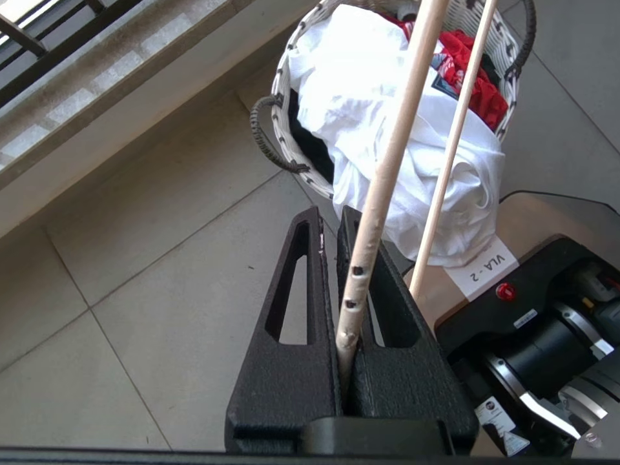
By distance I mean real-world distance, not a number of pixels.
how far is it the point at column 293, row 135 to the point at column 549, row 56
Approximately 67.4 cm.

Of the two, the point at column 478, row 99 and the point at column 43, row 343, which is closest to the camera?
The point at column 478, row 99.

How far into the scene is the point at column 80, row 248, counting from the camera?
Approximately 106.6 cm.

What distance separates the point at column 453, row 68 from the camera?
Approximately 64.6 cm.

Checking: how far is the point at column 478, row 99 from the point at column 80, row 248?
Approximately 97.8 cm.

In this picture, how far from the camera is the point at column 507, row 413?
Approximately 74.8 cm.

Check: the point at column 293, row 135 nearer than 45 cm to camera?
No.

Let me know the depth of the point at column 549, row 56.
Approximately 98.7 cm.

